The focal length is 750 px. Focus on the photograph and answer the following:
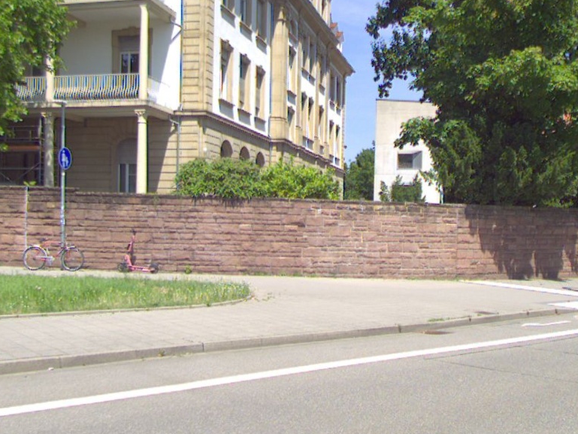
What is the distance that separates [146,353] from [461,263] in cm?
1603

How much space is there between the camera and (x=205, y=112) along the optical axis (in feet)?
110

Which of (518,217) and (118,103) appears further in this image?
(118,103)

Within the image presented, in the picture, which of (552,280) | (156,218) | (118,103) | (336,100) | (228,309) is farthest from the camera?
(336,100)

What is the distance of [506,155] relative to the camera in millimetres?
22630

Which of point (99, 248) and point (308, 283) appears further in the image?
point (99, 248)

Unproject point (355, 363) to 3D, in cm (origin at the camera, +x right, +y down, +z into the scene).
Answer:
(78, 168, 884)

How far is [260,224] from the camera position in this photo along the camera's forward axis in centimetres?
2168

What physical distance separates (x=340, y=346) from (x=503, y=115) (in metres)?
16.9

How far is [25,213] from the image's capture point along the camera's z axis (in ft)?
70.6

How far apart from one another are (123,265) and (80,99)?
13.3 meters

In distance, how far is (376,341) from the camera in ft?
35.7

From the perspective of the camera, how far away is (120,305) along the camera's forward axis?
40.6 feet

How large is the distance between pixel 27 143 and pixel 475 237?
2253 centimetres

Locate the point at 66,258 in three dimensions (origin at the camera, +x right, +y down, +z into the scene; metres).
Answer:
(-6.26, 1.11, 20.82)

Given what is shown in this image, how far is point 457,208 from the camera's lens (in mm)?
23431

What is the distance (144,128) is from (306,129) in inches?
761

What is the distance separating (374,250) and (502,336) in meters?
11.0

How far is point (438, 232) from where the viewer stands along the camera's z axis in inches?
914

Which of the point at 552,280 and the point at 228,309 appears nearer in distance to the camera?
the point at 228,309

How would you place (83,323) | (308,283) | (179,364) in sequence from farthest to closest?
1. (308,283)
2. (83,323)
3. (179,364)

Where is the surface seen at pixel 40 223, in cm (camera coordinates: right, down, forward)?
(-718, 20, 2140)

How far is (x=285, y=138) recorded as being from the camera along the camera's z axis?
4456 centimetres
